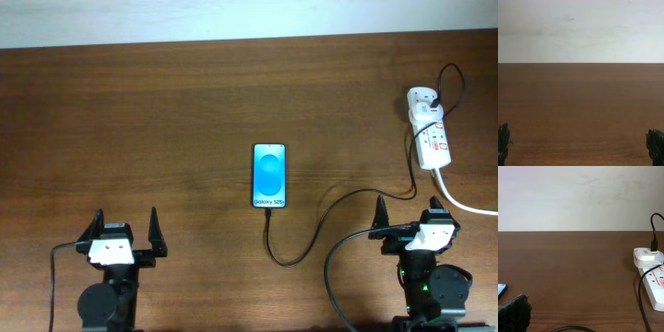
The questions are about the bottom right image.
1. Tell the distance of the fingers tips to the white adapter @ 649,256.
28.7 cm
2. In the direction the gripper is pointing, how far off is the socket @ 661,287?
17.9 cm
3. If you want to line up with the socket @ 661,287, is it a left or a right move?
right
